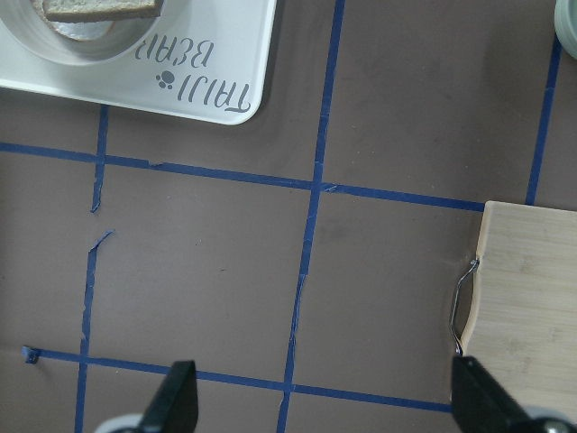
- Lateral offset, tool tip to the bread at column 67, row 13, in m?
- Maybe 0.228 m to the left.
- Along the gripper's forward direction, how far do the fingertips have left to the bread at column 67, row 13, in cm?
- Roughly 26.8 cm ahead of the tips.
